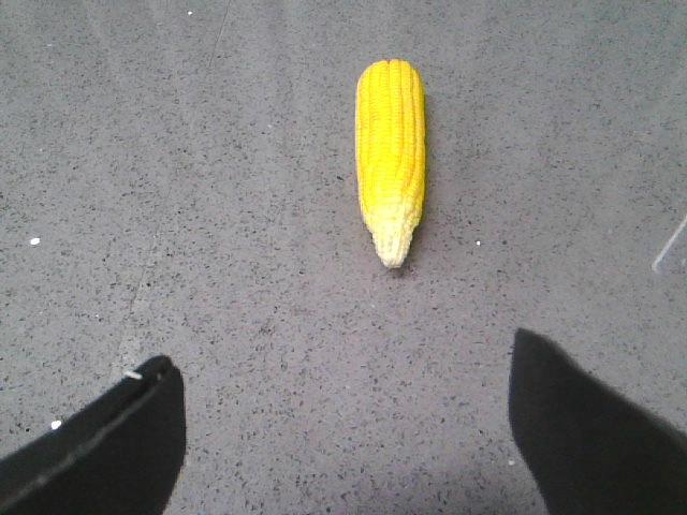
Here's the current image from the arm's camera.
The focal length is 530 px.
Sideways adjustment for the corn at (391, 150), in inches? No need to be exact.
1 in to the right.

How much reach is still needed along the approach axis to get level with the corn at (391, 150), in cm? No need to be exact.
25 cm.

